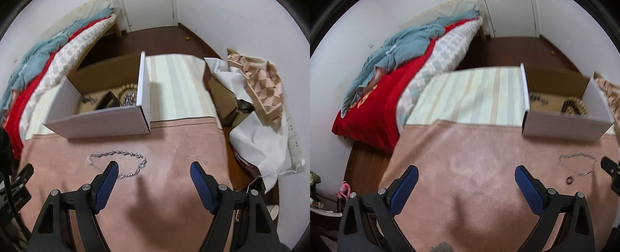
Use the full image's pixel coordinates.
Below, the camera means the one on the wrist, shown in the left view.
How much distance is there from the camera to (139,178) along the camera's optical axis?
15.7 centimetres

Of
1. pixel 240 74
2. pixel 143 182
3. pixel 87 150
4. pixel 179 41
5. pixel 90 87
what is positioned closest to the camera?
pixel 143 182

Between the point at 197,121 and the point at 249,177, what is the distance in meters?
0.608

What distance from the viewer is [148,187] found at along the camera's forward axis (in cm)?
15.0

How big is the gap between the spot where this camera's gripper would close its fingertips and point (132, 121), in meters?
0.059

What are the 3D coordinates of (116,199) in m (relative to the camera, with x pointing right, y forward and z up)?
(-0.054, 0.146, -0.098)

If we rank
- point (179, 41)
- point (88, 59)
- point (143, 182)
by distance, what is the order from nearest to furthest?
point (143, 182)
point (179, 41)
point (88, 59)

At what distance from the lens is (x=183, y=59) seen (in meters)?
0.262

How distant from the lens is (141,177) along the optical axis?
157mm

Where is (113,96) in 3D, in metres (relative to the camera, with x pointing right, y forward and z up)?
(-0.071, 0.192, 0.060)

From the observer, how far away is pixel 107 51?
125.9 centimetres

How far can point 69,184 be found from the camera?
160 mm

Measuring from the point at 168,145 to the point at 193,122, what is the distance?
5.5 centimetres

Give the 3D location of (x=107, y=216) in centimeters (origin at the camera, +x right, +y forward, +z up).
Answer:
(-6.9, 13.5, -12.7)

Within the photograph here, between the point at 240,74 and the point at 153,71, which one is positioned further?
the point at 240,74

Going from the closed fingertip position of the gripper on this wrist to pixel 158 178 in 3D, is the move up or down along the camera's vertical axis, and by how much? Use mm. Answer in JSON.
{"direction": "down", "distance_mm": 27}

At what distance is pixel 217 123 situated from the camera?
0.178 metres

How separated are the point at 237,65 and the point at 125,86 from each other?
68.8 centimetres

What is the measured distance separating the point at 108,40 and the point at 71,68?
168.4cm

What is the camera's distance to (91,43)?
63.9 cm

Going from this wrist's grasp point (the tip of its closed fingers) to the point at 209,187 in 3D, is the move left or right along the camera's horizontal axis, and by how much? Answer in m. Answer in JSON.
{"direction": "right", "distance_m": 0.035}

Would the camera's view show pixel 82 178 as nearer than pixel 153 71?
Yes

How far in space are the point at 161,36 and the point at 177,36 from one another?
21.3 centimetres

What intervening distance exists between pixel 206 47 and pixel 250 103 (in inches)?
38.51

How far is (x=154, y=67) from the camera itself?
25.4cm

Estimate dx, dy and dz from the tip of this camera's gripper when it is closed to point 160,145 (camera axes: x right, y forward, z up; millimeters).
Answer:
(8, 44, 16)

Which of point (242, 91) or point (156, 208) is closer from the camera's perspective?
point (156, 208)
